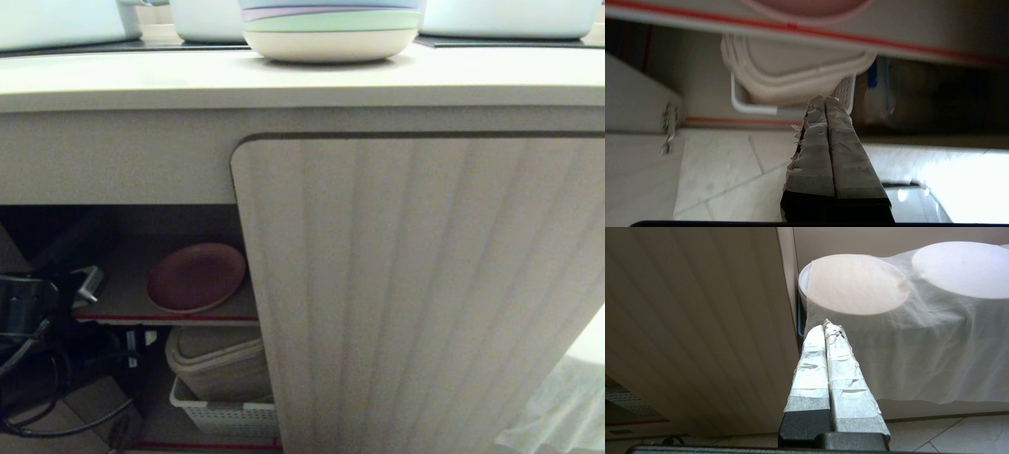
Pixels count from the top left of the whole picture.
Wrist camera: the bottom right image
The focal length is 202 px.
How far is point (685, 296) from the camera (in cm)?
29.3
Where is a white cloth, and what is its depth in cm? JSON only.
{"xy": [921, 353], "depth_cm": 41.7}
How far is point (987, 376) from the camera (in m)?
0.48
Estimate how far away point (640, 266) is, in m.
0.26
